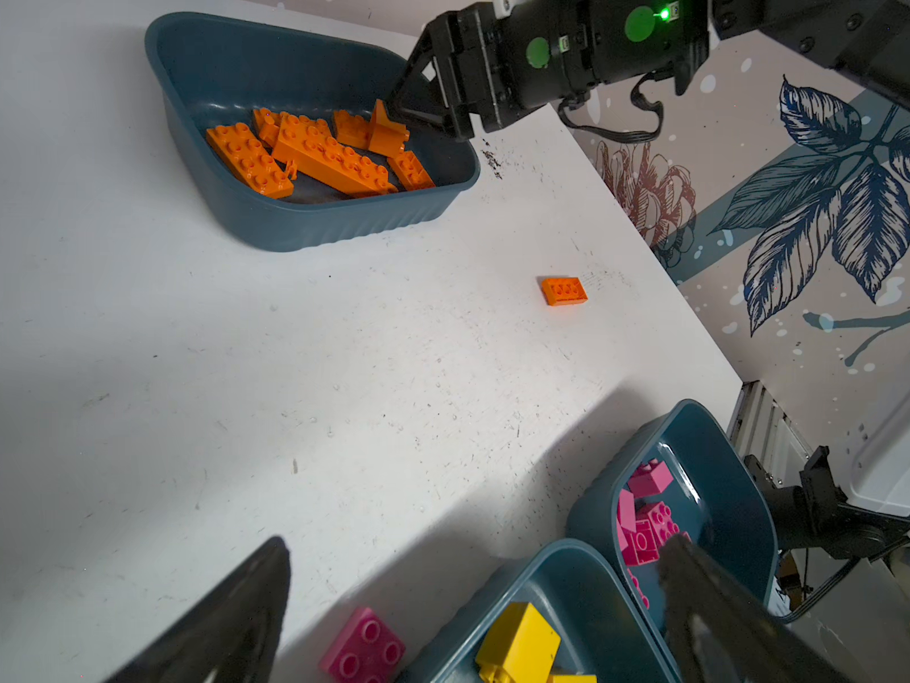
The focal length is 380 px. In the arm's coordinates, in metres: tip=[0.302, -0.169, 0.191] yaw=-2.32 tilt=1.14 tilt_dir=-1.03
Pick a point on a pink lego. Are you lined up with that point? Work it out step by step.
Pink lego: pixel (364, 653)
Spot straight below the gripper: (310, 588)
Error right in the picture ≈ 0.030 m
Error up in the picture ≈ -0.028 m
Picture right, in the arm's axes = (cos(yaw), sin(yaw)) = (cos(-2.32), sin(-2.32)) = (-0.681, -0.732)
Picture up, in the arm's axes = (-sin(yaw), cos(yaw)) = (0.732, -0.681)
Move = error right × picture right + error up × picture up = 0.030 × (-0.681, -0.732) + (-0.028) × (0.732, -0.681) = (-0.041, -0.003) m
Goal = tip + move = (0.302, -0.169) + (-0.041, -0.003) = (0.261, -0.172) m
Length of the move = √((-0.041)² + (-0.003)²) = 0.041 m
Lined up (within 0.02 m)? 0.041 ≥ 0.02, so no
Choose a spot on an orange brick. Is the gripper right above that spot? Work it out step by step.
Orange brick: pixel (232, 140)
Spot straight below the gripper: (310, 588)
Error right in the picture ≈ -0.124 m
Error up in the picture ≈ 0.275 m
Picture right, in the arm's axes = (cos(yaw), sin(yaw)) = (cos(-2.32), sin(-2.32)) = (-0.681, -0.732)
Picture up, in the arm's axes = (-sin(yaw), cos(yaw)) = (0.732, -0.681)
Move = error right × picture right + error up × picture up = -0.124 × (-0.681, -0.732) + 0.275 × (0.732, -0.681) = (0.286, -0.097) m
Goal = tip + move = (0.302, -0.169) + (0.286, -0.097) = (0.588, -0.266) m
Length of the move = √(0.286² + (-0.097)²) = 0.302 m
Lined up (within 0.02 m)? 0.302 ≥ 0.02, so no
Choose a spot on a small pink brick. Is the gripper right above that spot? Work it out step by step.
Small pink brick: pixel (649, 482)
Spot straight below the gripper: (310, 588)
Error right in the picture ≈ 0.297 m
Error up in the picture ≈ 0.085 m
Picture right, in the arm's axes = (cos(yaw), sin(yaw)) = (cos(-2.32), sin(-2.32)) = (-0.681, -0.732)
Picture up, in the arm's axes = (-sin(yaw), cos(yaw)) = (0.732, -0.681)
Move = error right × picture right + error up × picture up = 0.297 × (-0.681, -0.732) + 0.085 × (0.732, -0.681) = (-0.140, -0.275) m
Goal = tip + move = (0.302, -0.169) + (-0.140, -0.275) = (0.162, -0.444) m
Length of the move = √((-0.140)² + (-0.275)²) = 0.309 m
Lined up (within 0.02 m)? 0.309 ≥ 0.02, so no
